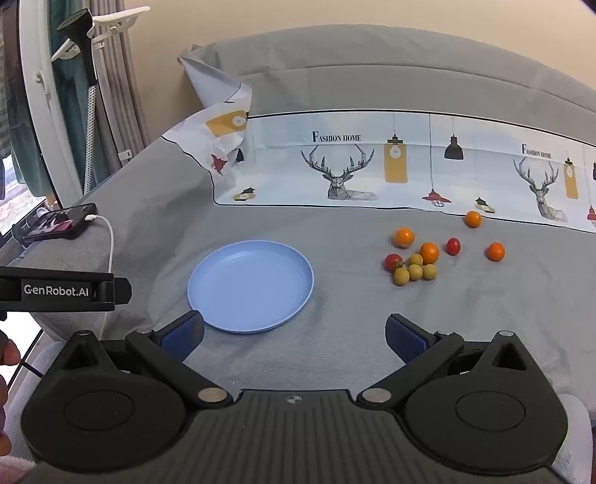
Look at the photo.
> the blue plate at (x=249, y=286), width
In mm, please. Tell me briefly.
Something like 194 mm.
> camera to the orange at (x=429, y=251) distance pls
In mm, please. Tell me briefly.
Roughly 439 mm from the viewpoint.
